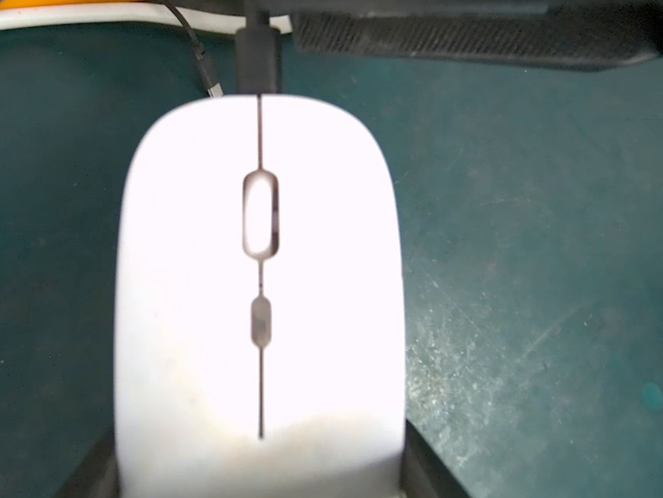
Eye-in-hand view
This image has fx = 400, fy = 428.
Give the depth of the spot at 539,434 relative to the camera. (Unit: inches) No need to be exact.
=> Roughly 8 inches from the viewpoint.
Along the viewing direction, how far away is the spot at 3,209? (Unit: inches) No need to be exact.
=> 6 inches.
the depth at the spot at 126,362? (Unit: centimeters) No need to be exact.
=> It's about 7 centimeters away.
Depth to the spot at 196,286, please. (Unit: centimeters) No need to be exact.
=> Depth: 7 centimeters.
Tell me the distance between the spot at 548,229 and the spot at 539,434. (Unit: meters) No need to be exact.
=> About 0.09 meters, straight-line.
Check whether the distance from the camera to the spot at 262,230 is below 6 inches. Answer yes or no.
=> Yes.
